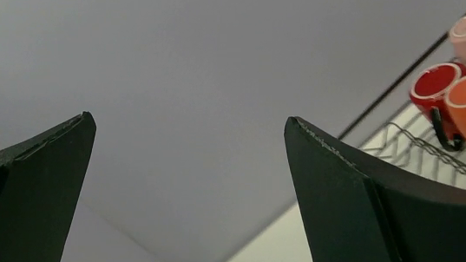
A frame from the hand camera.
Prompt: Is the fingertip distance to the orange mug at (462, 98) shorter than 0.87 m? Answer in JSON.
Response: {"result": true}

